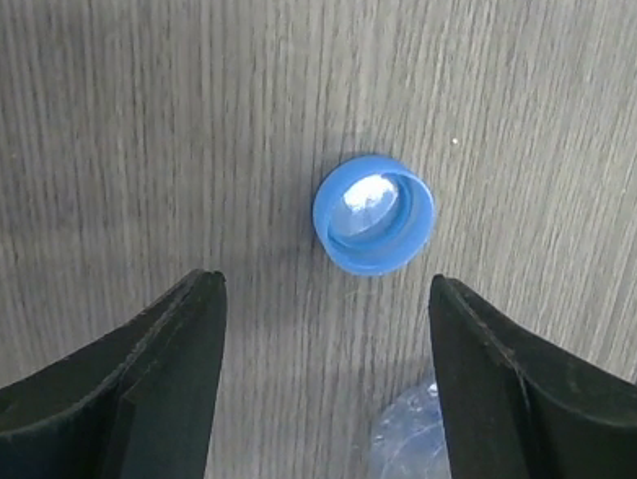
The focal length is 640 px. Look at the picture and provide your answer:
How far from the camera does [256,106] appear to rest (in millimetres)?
160

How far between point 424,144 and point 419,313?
6.0 cm

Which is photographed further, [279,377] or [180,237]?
[279,377]

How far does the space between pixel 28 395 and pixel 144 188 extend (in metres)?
0.083

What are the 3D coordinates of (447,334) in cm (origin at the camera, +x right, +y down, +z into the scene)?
(2.6, 1.9, 13.0)

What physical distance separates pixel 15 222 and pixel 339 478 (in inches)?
5.75

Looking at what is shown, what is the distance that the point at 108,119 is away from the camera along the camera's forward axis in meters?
0.151

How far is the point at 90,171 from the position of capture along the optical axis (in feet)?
0.512

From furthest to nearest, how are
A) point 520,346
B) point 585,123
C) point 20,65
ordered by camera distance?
point 585,123
point 20,65
point 520,346

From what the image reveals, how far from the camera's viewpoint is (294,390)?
210 mm

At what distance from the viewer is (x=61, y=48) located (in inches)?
5.53

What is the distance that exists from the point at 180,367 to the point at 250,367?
9.2cm

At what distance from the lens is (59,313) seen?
172mm

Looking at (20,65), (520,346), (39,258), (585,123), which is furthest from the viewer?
(585,123)

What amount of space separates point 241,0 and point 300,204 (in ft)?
0.185

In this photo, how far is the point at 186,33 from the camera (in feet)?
0.481

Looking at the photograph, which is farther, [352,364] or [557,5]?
[352,364]

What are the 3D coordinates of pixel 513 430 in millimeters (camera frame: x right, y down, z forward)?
(25, 25, 83)

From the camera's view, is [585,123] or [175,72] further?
[585,123]

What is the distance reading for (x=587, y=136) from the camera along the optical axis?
0.196 m

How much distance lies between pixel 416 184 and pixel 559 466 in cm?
11.4

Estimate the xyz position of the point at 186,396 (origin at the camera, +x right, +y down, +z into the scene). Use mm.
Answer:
(-23, 28, 115)

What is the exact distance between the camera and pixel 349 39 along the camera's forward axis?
158mm
